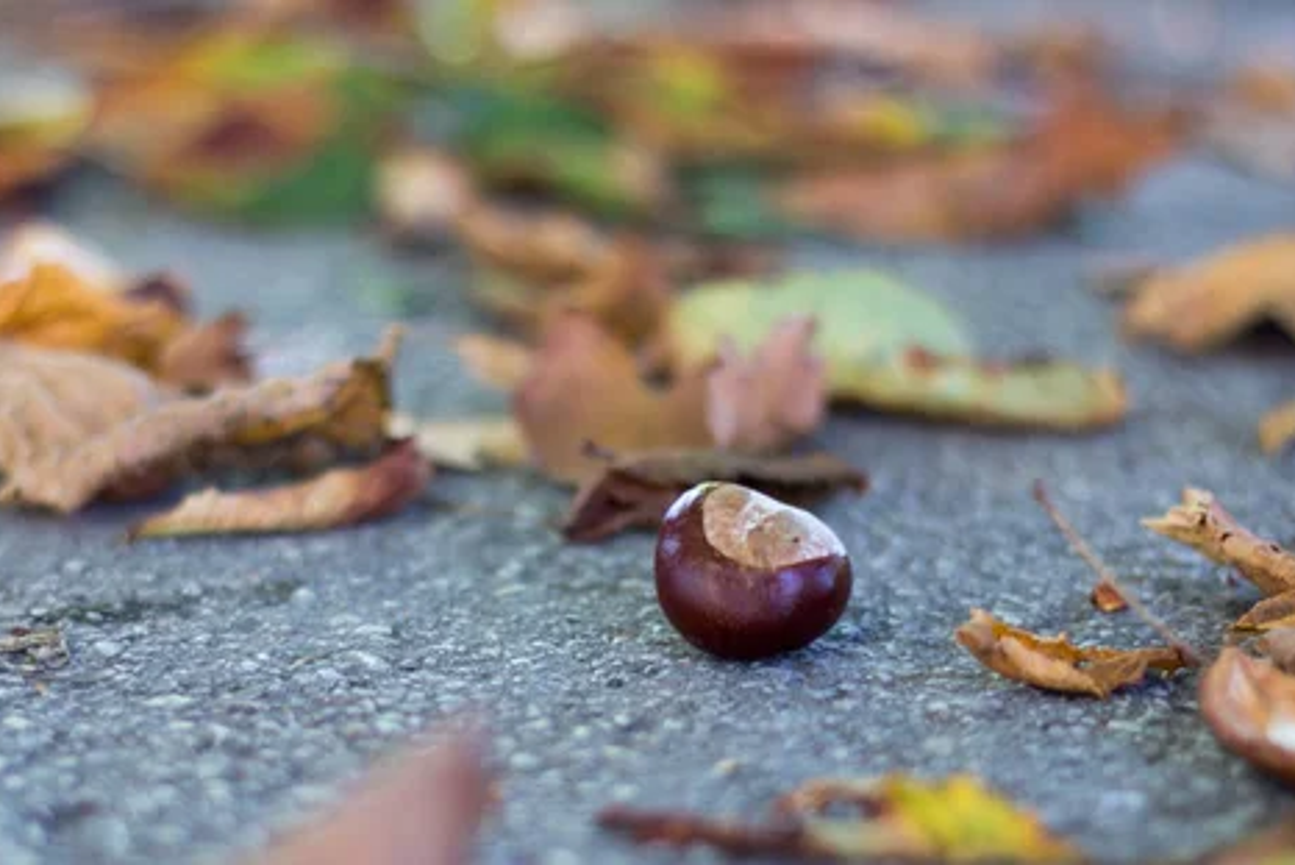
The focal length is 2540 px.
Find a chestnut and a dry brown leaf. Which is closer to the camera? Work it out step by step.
Chestnut: pixel (748, 571), depth ≈ 40.5 cm
Dry brown leaf: pixel (154, 426), depth ≈ 46.6 cm
Compare the depths: 40.5 < 46.6
Closer: chestnut
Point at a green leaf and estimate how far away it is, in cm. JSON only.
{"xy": [837, 312], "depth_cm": 54.6}
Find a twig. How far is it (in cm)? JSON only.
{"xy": [1112, 579], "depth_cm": 40.7}
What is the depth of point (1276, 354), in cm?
58.5
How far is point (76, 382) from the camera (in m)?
0.47
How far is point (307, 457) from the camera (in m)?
0.49
